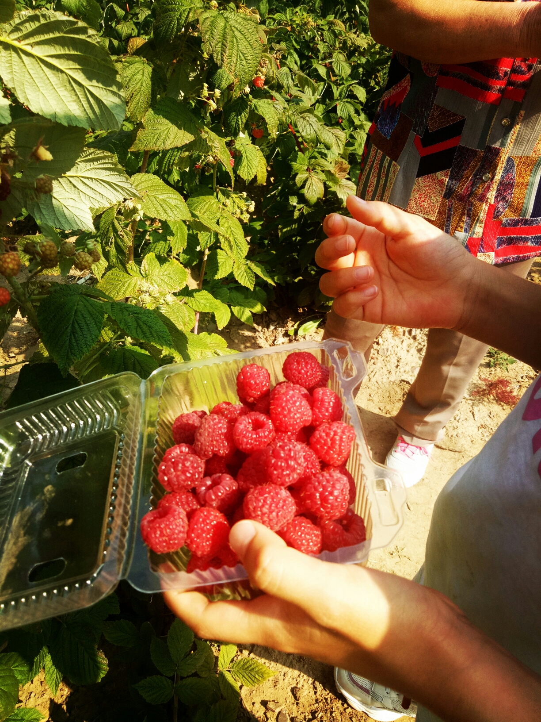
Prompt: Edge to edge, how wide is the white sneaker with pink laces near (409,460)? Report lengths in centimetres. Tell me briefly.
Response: About 7.9 centimetres.

